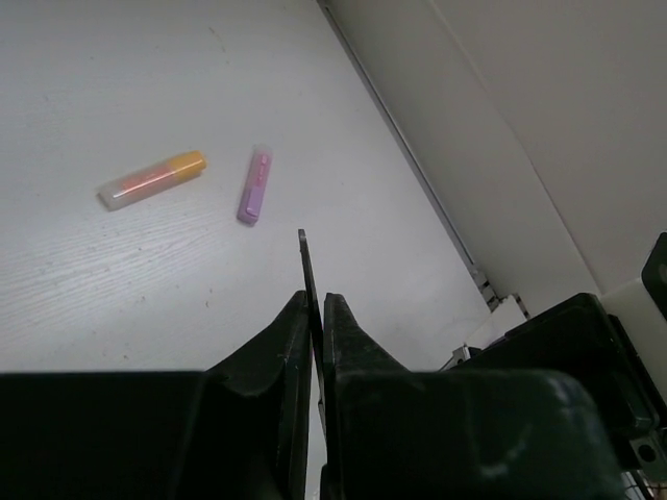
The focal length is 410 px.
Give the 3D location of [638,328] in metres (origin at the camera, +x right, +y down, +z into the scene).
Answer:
(0.133, 0.032, 0.177)

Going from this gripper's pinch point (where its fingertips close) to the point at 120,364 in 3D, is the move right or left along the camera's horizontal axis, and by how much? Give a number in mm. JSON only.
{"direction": "left", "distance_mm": 187}

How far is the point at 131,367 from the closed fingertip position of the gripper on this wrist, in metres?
0.293

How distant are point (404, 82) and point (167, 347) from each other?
0.634 meters

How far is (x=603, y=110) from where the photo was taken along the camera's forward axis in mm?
586

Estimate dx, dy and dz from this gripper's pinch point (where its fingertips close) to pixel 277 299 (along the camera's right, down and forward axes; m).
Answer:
(-0.063, 0.035, 0.329)

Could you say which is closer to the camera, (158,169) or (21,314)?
(21,314)

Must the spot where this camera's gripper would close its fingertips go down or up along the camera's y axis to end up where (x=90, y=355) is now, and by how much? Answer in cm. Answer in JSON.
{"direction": "down", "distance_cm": 7.0}

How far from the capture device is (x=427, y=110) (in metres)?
0.757

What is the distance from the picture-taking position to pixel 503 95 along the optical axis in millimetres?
665

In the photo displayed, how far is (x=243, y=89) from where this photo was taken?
22.21 inches

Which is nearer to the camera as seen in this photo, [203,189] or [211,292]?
[211,292]

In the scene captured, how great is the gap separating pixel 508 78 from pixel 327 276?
0.442 metres

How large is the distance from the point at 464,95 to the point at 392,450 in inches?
30.30

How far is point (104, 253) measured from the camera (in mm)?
386

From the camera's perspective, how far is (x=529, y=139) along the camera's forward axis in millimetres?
662

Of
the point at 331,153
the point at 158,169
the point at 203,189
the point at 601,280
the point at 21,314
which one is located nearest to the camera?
the point at 21,314

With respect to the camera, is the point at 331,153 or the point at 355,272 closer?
the point at 355,272

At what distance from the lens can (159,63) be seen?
1.639 feet

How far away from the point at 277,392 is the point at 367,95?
742mm

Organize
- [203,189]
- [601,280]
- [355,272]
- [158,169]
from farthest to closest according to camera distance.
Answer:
[601,280] → [355,272] → [203,189] → [158,169]

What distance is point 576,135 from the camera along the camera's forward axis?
0.617 metres

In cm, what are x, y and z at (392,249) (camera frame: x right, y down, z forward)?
(8.6, -1.0, 62.6)

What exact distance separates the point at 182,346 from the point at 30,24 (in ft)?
1.223

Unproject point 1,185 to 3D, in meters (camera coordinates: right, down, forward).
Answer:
(-0.295, -0.062, 0.356)

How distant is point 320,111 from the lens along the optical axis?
642mm

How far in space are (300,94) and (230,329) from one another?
38.8 cm
